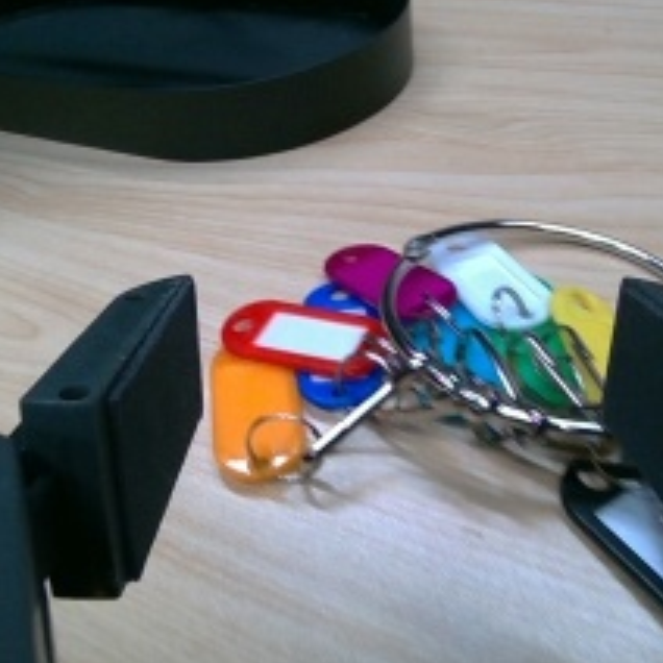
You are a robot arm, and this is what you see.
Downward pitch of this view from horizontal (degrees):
45
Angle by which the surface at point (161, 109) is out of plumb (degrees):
0
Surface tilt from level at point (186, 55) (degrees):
0
